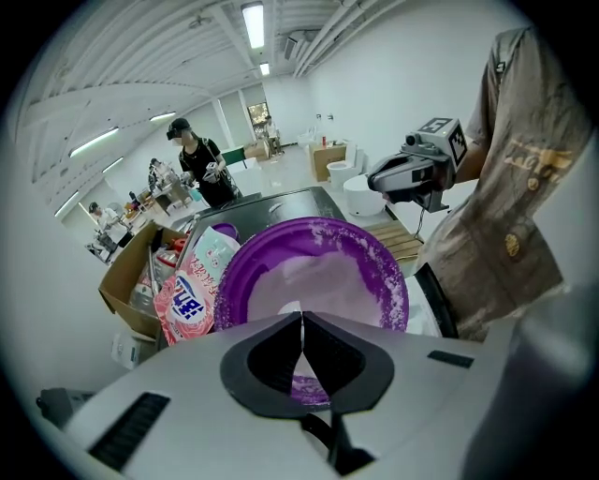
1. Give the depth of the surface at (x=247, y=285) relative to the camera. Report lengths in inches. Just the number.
6.2
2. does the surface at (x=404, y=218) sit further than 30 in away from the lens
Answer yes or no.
Yes
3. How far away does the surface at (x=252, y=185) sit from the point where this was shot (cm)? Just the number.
261.4
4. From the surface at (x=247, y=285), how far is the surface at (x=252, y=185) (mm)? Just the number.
2860
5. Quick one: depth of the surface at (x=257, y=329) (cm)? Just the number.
7.4
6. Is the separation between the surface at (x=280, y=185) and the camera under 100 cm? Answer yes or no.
No
